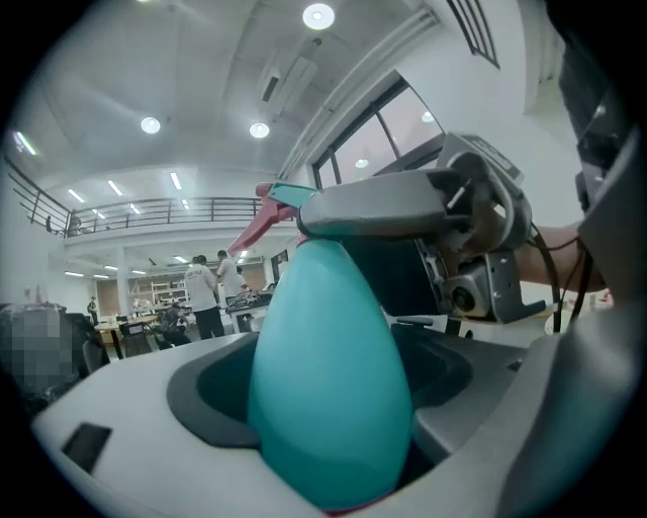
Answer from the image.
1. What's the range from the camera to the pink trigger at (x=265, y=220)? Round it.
The camera is 13 cm from the pink trigger at (x=265, y=220).
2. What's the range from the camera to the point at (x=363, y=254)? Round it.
The camera is 11 cm from the point at (x=363, y=254).
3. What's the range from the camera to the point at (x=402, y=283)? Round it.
The camera is 10 cm from the point at (x=402, y=283).
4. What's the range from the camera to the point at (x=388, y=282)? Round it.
The camera is 11 cm from the point at (x=388, y=282).
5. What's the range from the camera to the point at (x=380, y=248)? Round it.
The camera is 11 cm from the point at (x=380, y=248).
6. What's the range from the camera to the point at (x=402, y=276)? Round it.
The camera is 10 cm from the point at (x=402, y=276).
